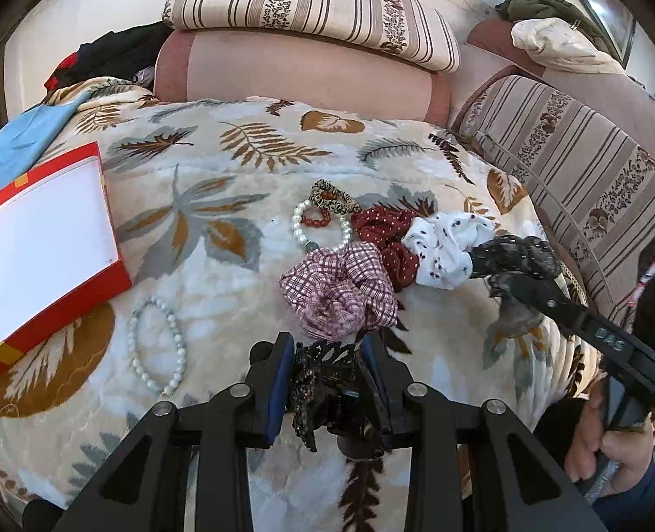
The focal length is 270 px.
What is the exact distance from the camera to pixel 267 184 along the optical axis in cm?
28.5

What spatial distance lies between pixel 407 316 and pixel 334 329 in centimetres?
8.3

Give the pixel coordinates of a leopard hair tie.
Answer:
[331,198]

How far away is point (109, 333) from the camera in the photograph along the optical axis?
0.133 m

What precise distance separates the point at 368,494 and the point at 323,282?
0.149 m

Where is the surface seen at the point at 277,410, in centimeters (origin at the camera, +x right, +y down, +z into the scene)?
(-1.6, 4.6, 7.4)

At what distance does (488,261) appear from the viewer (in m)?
0.183

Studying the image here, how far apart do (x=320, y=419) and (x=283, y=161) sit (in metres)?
0.304

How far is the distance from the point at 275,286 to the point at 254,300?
0.069ft

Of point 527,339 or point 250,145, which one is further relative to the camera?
point 250,145

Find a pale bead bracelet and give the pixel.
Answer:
(158,344)

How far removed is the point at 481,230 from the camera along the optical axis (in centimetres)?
19.7

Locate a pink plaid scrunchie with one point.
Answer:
(340,288)

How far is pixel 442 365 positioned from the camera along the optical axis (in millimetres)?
190

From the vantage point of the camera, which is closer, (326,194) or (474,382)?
(474,382)

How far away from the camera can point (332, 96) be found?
0.539m

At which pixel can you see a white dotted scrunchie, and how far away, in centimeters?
(447, 246), 19.3 centimeters

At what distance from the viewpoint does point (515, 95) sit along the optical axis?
46.2 cm

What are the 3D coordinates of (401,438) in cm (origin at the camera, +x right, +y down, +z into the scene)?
(2.1, 5.0, 6.2)

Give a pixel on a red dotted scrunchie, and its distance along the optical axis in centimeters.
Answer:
(386, 237), 23.5 centimeters

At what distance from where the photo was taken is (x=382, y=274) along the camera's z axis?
0.656 feet

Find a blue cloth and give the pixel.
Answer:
[21,139]

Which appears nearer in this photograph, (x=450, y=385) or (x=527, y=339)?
(x=450, y=385)
